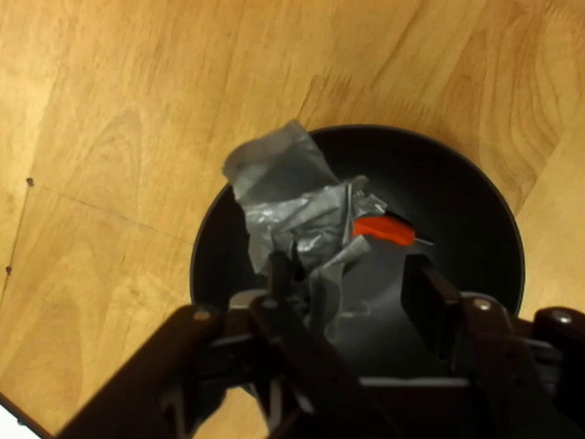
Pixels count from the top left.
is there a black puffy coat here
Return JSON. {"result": false}
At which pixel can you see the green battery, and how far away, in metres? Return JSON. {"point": null, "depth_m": null}
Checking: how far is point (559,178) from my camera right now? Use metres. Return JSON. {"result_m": 0.292}
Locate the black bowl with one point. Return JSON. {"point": [476, 183]}
